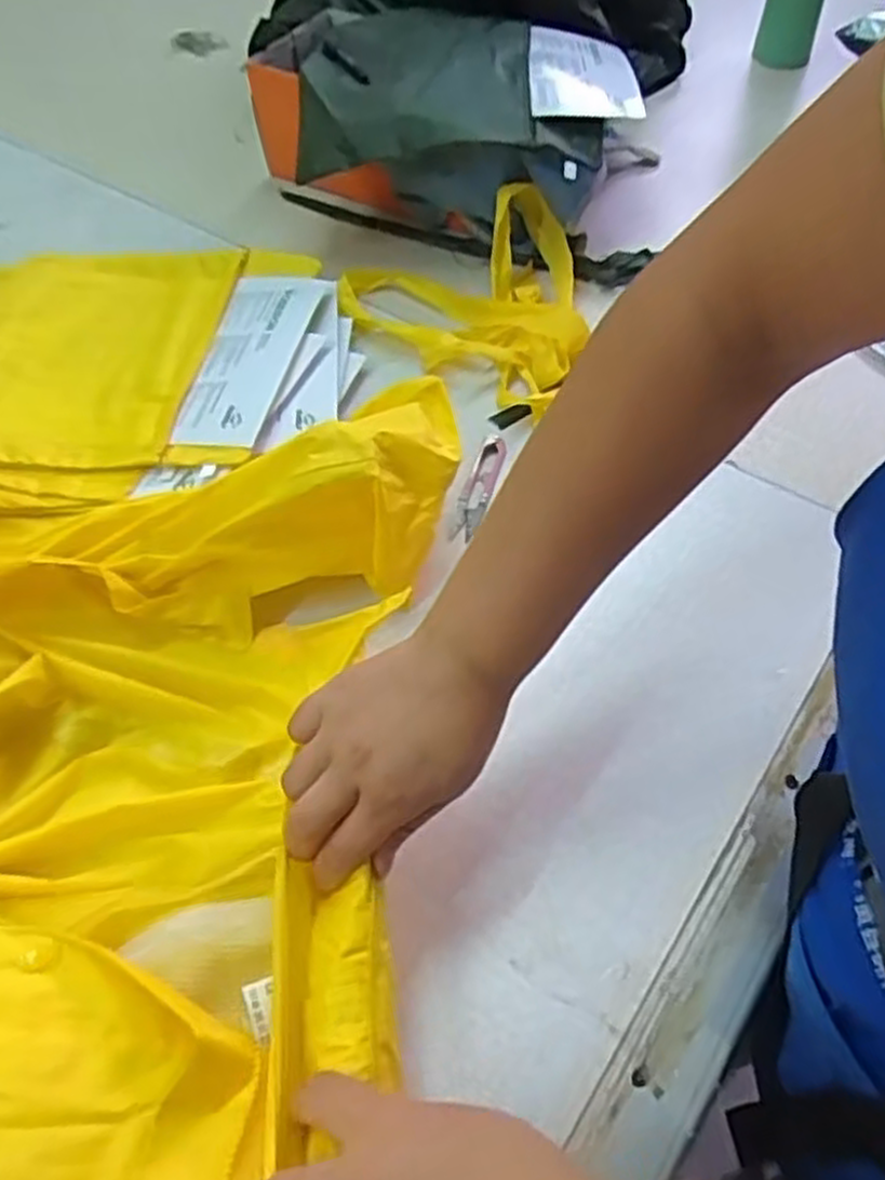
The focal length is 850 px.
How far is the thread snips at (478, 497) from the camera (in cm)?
66.2
